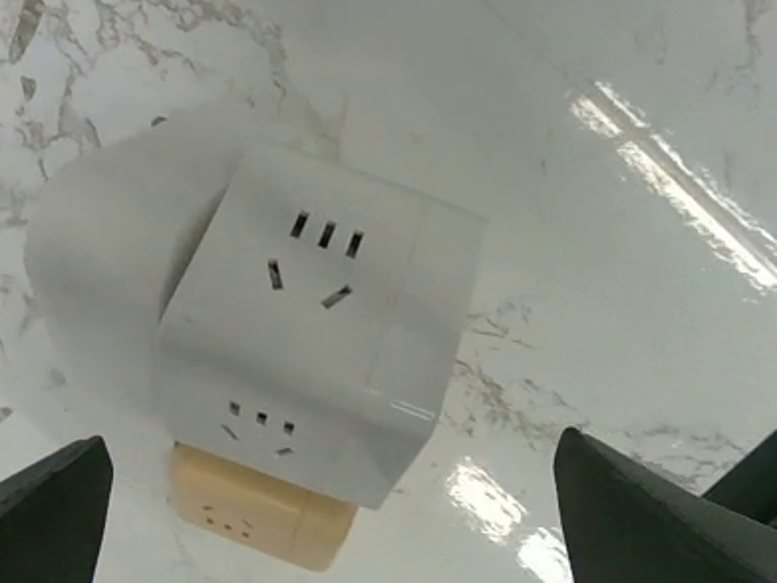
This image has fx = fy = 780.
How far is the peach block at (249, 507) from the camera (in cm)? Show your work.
Physical size ~ 5.5 cm
Opposite edges: (169, 479), (342, 541)
Apparent size = sqrt((342 - 169)**2 + (541 - 479)**2) = 184 px
Distance from the camera = focal length * physical size / apparent size = 780 * 5.5 / 184 = 23.3 cm
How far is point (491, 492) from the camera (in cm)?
29.5
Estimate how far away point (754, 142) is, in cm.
26.0
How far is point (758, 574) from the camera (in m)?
0.082
